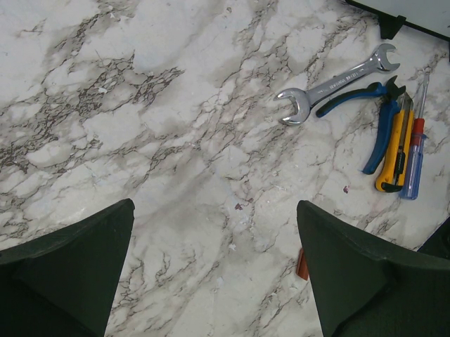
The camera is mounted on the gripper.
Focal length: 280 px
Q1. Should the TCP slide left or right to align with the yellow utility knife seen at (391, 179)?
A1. Right.

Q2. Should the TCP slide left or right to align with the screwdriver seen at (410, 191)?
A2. Right.

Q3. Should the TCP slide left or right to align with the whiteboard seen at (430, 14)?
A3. Right.

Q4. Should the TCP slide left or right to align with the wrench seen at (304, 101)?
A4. Right.

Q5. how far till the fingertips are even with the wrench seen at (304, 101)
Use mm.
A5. About 213 millimetres.

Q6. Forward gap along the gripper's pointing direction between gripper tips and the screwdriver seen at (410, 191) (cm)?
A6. About 14.0 centimetres.

